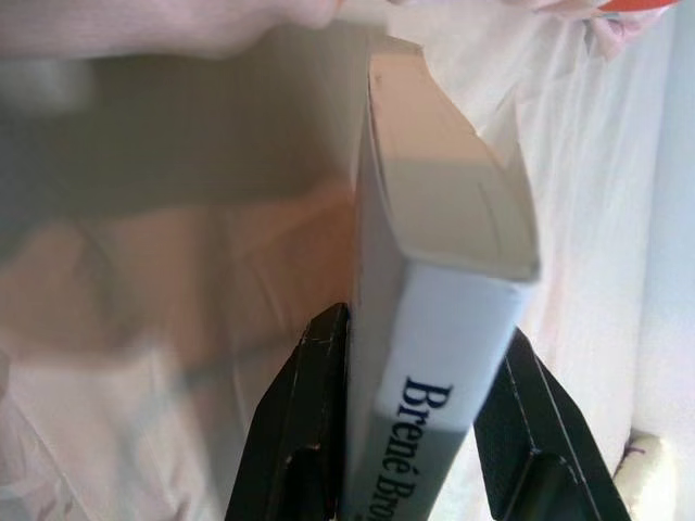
The depth of the spot at 305,370 is 7.6 centimeters.
Along the camera's viewing axis, the spot at 407,472 is 6.7 centimeters out.
The range from the camera to the spot at 312,378 is 7.5 centimeters.
From where the picture was taken, the spot at 374,495 is about 7.1 centimeters away.
The distance between the lens and the spot at 456,333 is 5.6 centimeters.
